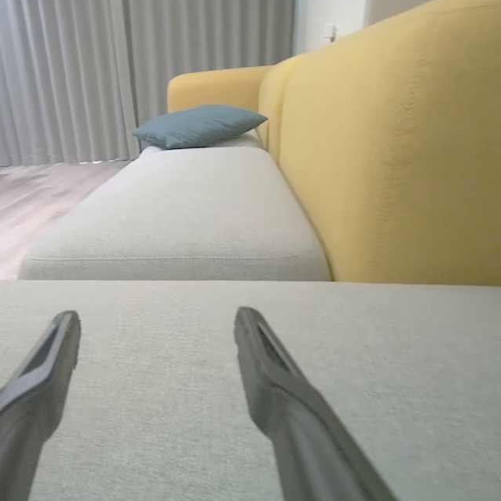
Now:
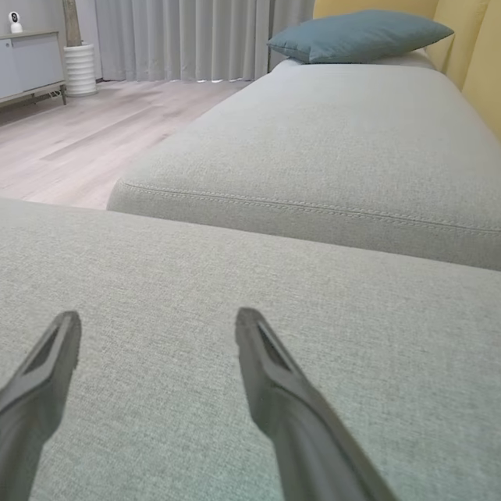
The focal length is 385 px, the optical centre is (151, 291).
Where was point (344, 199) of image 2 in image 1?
[190, 251]
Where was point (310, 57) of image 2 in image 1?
[167, 144]
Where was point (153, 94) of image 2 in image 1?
[40, 177]
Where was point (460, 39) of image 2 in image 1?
[272, 123]
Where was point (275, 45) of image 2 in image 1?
[139, 135]
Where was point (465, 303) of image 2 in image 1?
[242, 298]
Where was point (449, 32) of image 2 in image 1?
[264, 118]
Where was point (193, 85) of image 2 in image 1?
[76, 166]
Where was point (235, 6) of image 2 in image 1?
[103, 100]
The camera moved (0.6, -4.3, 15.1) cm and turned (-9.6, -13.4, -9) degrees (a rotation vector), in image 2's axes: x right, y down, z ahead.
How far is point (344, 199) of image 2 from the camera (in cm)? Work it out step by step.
Match in image 1: (190, 251)
Lens distortion: small
With the camera's turn undone = (190, 251) rotated by (9.6, 13.4, 9) degrees = (299, 195)
Shift in x = 299 − 344 = -45 px
Pixels from centre = 299 − 151 = 148 px
Depth = (focal length × move right − pixels from centre × move ahead) ÷ shift = (385 × 0.6 − 148 × 15.1) ÷ (-45) = (231 − 2234.8) ÷ (-45) = -2003.8 ÷ (-45) = 44.5 cm
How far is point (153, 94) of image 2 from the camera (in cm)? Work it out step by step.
Match in image 1: (40, 177)
Lens distortion: small
With the camera's turn undone = (40, 177) rotated by (9.6, 13.4, 9) degrees = (153, 98)
Shift in y = 98 − 94 = 4 px, too small to triangulate
Depth by eye ≈ 301.1 cm
